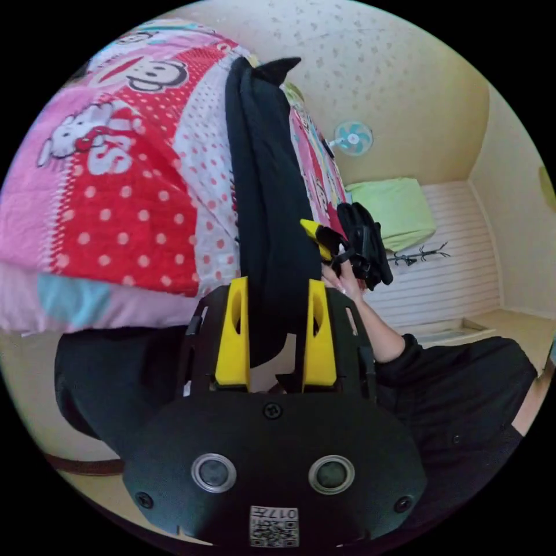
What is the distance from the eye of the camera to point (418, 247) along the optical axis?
165.4 centimetres

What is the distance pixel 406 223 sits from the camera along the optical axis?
1568 millimetres

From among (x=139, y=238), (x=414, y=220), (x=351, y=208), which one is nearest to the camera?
(x=139, y=238)

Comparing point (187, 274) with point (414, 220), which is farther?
point (414, 220)

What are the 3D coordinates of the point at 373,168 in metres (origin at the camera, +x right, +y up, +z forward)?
(1.108, 1.364, 1.492)

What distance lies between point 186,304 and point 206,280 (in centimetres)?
2.7

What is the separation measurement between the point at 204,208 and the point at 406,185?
2.49 meters

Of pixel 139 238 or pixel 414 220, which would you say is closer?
pixel 139 238

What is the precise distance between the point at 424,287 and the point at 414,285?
15.0 centimetres

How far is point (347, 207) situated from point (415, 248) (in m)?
1.84

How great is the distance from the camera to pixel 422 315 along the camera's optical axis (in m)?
1.74

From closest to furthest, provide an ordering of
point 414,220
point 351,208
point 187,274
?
point 187,274, point 351,208, point 414,220

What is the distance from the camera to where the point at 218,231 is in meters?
0.14

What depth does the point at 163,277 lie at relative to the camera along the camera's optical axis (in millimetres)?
101

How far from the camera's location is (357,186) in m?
1.77

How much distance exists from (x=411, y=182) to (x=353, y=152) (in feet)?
3.82

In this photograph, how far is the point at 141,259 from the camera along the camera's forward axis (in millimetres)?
85

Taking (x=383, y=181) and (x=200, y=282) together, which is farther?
(x=383, y=181)

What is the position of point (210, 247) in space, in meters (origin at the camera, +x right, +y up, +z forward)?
(-0.062, 0.032, 0.136)

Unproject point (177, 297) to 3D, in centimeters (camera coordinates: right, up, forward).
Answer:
(-8.4, -1.2, 11.8)

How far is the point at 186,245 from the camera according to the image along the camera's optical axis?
11.6 cm

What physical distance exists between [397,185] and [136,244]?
8.187 feet

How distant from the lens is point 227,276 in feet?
0.50
